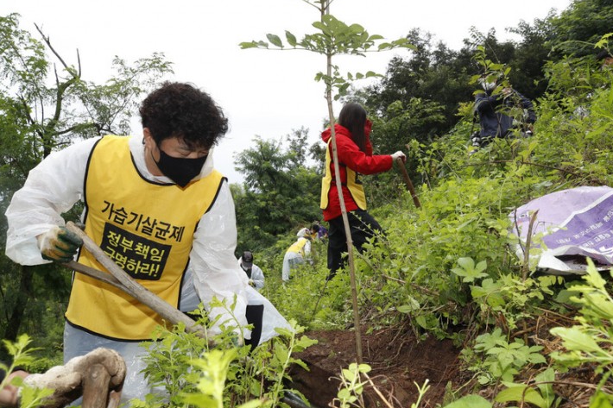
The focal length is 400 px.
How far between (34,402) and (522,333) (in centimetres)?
149

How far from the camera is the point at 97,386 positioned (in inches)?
40.8

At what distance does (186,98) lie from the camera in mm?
2108

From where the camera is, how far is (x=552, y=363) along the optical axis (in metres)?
1.24

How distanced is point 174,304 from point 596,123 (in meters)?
3.30

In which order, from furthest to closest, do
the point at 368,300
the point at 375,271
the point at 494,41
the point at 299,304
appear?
the point at 494,41 > the point at 299,304 > the point at 368,300 > the point at 375,271

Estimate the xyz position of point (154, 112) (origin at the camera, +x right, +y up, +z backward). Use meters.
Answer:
(-0.79, 0.48, -2.10)

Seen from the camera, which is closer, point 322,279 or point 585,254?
point 585,254

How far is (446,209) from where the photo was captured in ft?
7.62

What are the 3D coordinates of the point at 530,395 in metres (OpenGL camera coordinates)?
(0.60, -0.51, -1.05)

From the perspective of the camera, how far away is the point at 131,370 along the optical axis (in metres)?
2.21

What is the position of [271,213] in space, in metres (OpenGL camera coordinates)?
(-2.12, -0.58, -24.47)

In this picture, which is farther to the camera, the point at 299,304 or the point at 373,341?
the point at 299,304

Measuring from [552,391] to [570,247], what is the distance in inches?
30.7

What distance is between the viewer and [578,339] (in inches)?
23.7

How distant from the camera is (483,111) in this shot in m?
5.69

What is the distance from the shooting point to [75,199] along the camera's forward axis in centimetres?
243

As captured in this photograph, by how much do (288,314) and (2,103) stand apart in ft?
36.4

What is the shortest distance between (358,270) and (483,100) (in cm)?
297

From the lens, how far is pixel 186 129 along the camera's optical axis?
206 cm

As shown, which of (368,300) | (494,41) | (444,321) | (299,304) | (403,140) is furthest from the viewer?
(494,41)

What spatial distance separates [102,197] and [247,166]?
23947 millimetres

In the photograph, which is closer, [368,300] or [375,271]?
[375,271]
